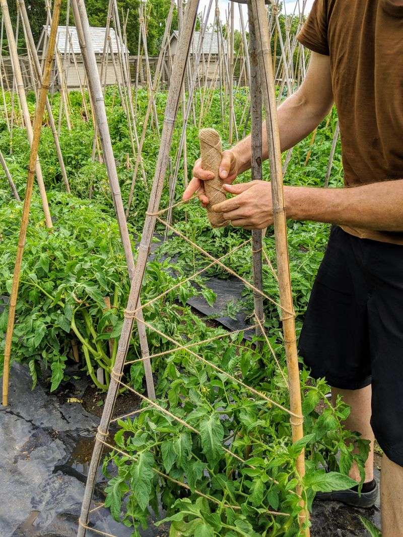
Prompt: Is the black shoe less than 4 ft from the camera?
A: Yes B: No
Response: B

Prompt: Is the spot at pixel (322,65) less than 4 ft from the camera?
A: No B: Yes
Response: A

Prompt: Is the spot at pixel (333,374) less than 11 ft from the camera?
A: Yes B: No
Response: A

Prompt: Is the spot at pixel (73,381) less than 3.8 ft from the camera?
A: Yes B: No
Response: B

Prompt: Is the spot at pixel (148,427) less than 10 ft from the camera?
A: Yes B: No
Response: A

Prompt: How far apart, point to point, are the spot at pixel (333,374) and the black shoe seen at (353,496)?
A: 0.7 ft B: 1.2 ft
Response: B

